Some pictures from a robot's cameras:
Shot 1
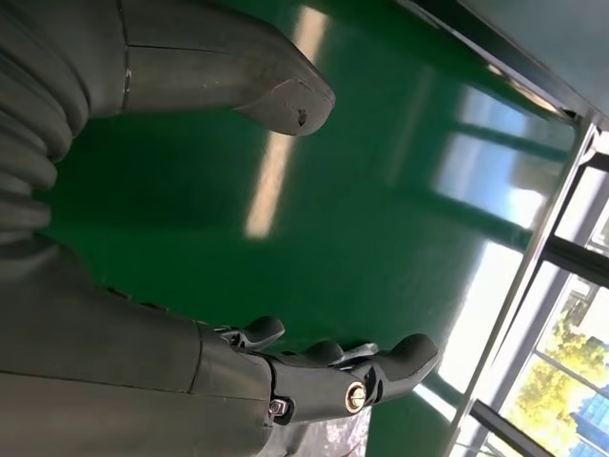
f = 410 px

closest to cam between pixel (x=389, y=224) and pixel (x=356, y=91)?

pixel (x=356, y=91)

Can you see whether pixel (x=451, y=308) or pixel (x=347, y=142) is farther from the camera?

pixel (x=451, y=308)

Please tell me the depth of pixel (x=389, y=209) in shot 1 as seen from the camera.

41.2 centimetres

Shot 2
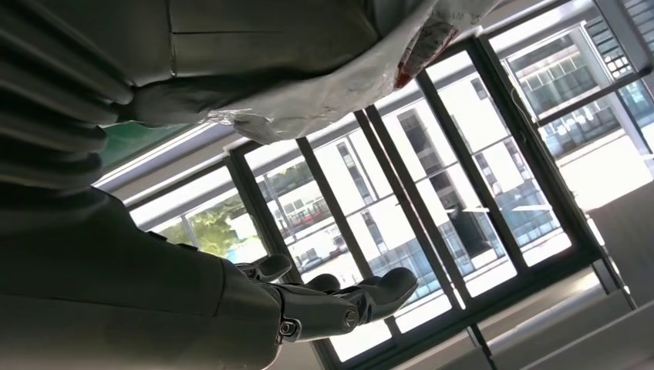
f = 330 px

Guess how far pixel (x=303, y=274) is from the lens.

310.0 centimetres

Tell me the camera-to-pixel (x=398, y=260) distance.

312.7 centimetres

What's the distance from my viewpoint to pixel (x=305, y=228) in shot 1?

35.5 centimetres

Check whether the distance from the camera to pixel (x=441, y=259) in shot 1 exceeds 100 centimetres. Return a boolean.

false

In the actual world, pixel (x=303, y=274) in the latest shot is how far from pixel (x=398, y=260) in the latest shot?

90.0 centimetres

